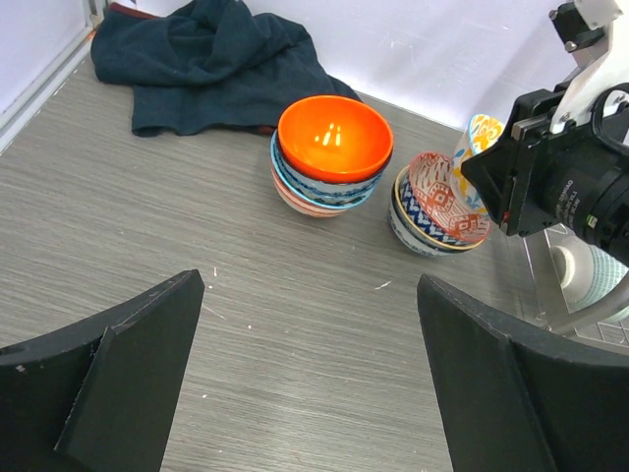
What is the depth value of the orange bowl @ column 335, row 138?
Maybe 40.1 cm.
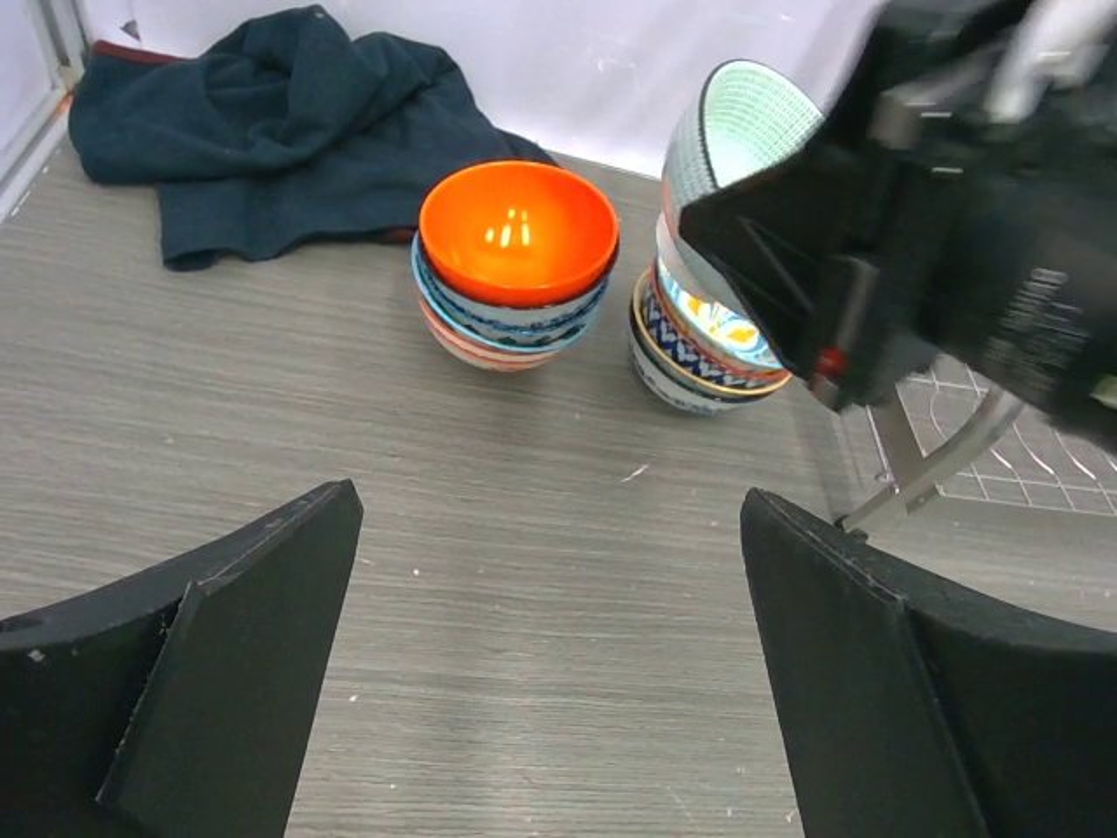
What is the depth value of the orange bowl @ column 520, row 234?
Maybe 41.6 cm.
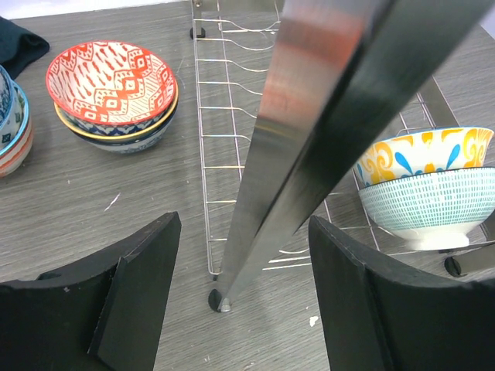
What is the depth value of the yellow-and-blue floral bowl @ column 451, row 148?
Maybe 23.0 cm.
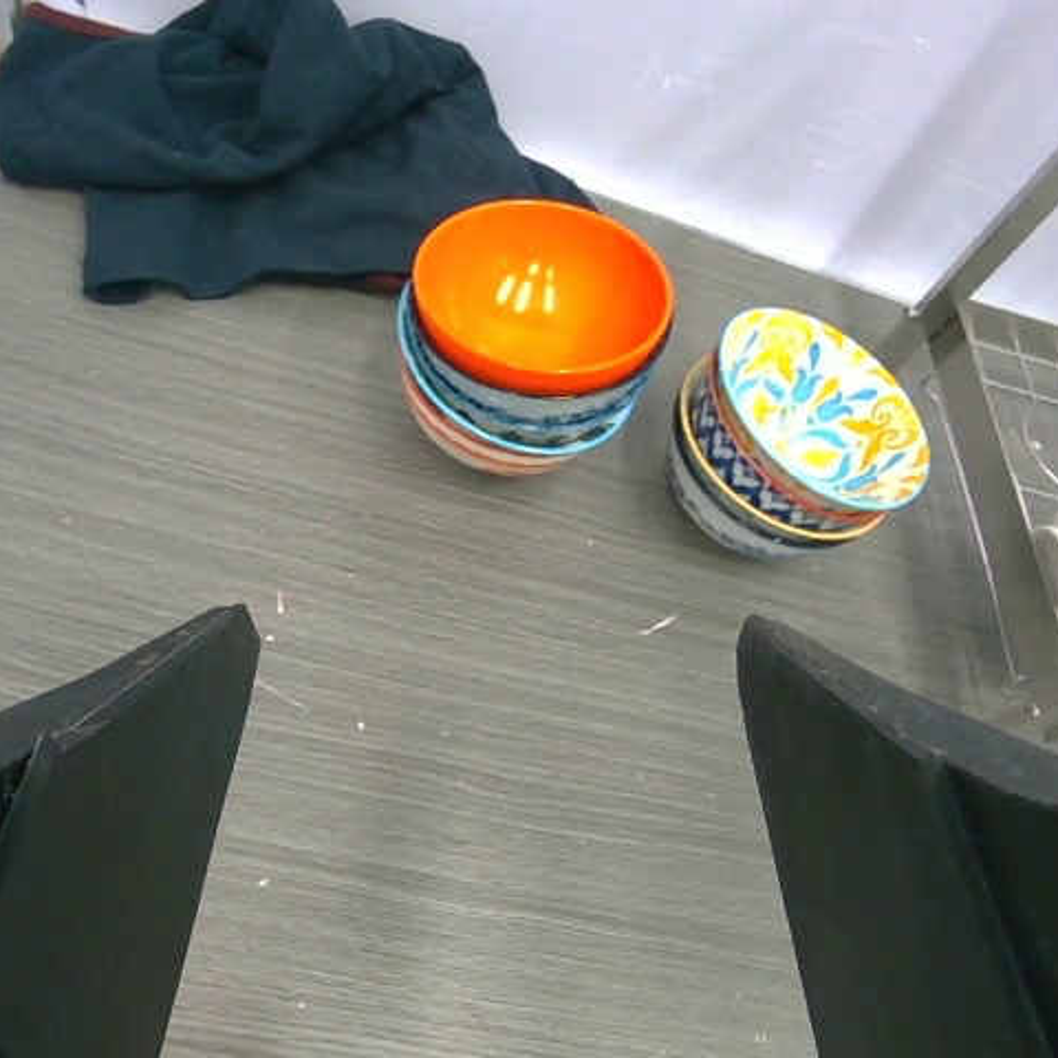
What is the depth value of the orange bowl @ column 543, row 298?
Maybe 39.8 cm.
